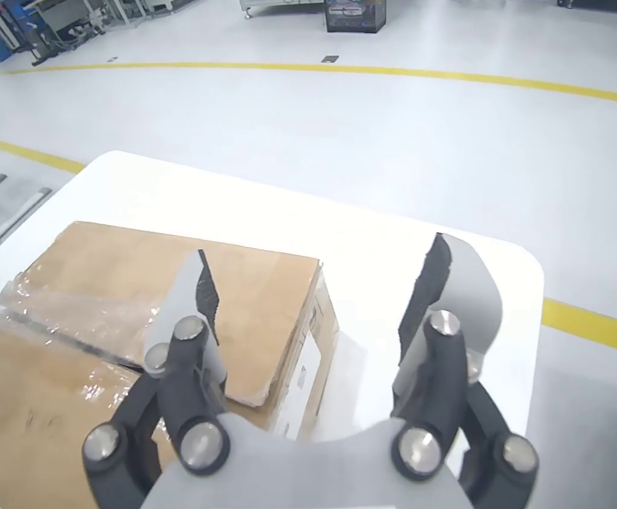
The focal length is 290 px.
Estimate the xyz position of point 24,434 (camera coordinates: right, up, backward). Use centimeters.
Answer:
(-21.3, -13.4, -20.3)

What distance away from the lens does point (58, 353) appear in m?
0.234

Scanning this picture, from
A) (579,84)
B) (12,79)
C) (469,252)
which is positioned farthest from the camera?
(12,79)

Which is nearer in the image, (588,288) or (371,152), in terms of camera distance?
(588,288)

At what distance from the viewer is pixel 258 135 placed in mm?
1735

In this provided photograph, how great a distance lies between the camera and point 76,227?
32.9cm

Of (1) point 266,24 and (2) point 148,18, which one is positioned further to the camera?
(2) point 148,18

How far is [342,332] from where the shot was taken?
1.198ft

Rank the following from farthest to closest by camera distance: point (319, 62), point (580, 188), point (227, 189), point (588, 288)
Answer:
point (319, 62) > point (580, 188) > point (588, 288) > point (227, 189)

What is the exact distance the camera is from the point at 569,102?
1442mm

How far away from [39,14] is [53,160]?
330.5 centimetres

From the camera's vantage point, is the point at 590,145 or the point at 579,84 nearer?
the point at 590,145

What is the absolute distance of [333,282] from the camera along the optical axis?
1.333ft

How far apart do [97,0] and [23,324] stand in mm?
5506

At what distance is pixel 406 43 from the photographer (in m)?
2.105

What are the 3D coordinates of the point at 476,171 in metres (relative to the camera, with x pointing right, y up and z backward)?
(0.773, 0.384, -1.288)

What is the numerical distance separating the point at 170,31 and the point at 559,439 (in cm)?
465.0

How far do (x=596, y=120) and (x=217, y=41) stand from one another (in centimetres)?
313.5

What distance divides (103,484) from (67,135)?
298.7 centimetres

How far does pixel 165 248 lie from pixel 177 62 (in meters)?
3.136

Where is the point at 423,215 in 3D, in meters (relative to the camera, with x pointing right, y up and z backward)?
(0.480, 0.161, -1.204)

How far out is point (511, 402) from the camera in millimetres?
284

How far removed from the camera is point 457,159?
1347 mm
